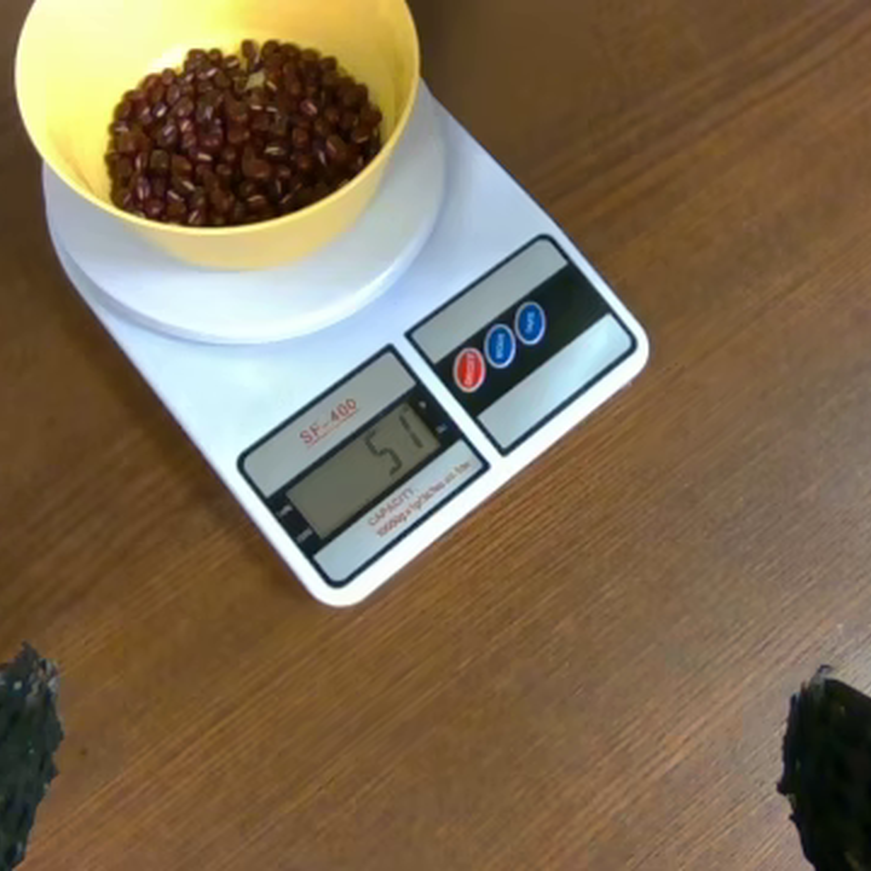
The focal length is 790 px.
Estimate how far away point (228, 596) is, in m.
0.272
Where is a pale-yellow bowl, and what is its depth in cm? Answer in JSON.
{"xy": [97, 44], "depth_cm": 25.5}
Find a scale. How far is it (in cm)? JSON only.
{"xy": [371, 373], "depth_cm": 27.4}
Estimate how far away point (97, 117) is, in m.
0.263
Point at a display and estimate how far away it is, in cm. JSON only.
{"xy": [393, 446], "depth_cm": 27.1}
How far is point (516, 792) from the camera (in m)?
0.258
